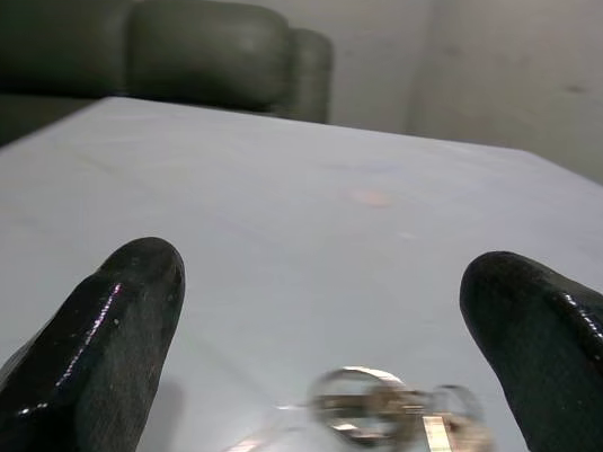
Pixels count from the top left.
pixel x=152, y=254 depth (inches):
3.6
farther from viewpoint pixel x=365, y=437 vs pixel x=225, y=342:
pixel x=225, y=342
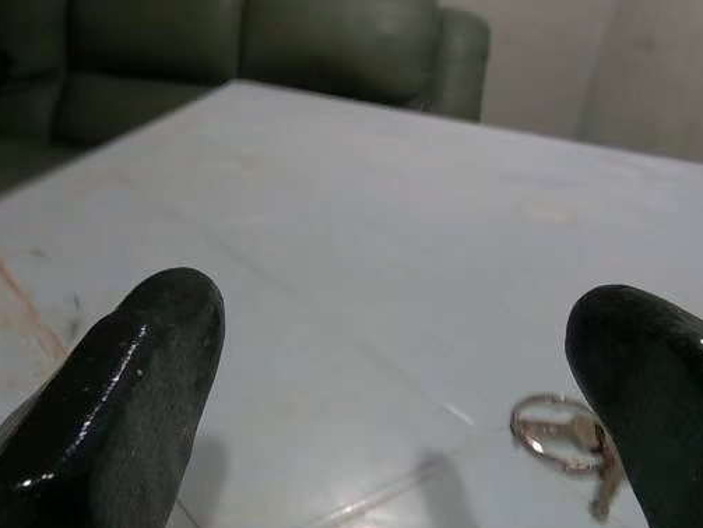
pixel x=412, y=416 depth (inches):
9.3
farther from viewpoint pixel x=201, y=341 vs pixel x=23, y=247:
pixel x=23, y=247
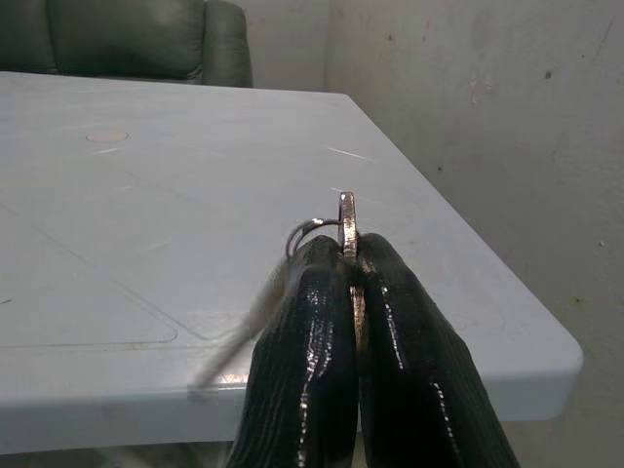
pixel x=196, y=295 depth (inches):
9.8
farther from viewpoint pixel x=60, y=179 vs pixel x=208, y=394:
pixel x=60, y=179
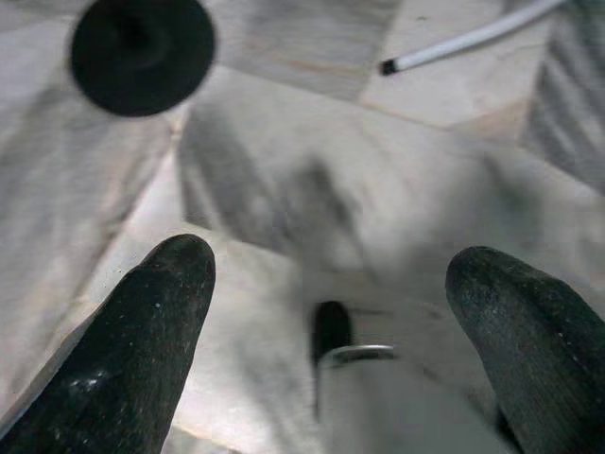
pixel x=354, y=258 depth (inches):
25.8
